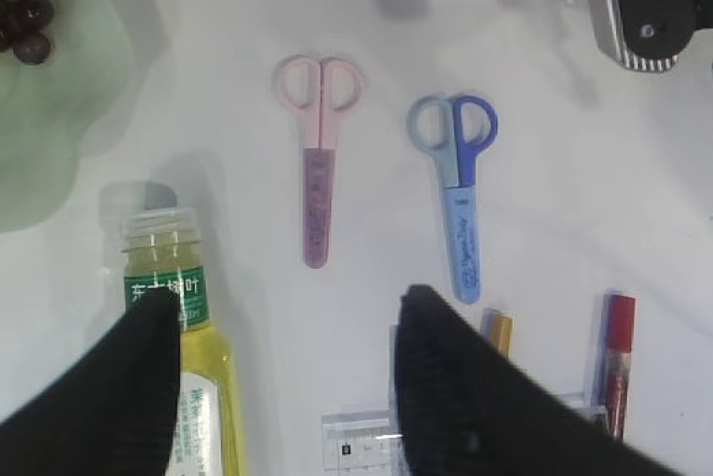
(1) The scissors @ x=457, y=152: nearer than 8 inches to the end effector's fingertips? Reply YES or NO.
Solution: NO
(2) Checking alignment with the bottle @ x=205, y=475: does the arm go left or right?
Solution: left
(3) how much further does the gripper need to advance to be level with the bottle @ x=205, y=475
In inches, please. Digits only.
Solution: 5.3
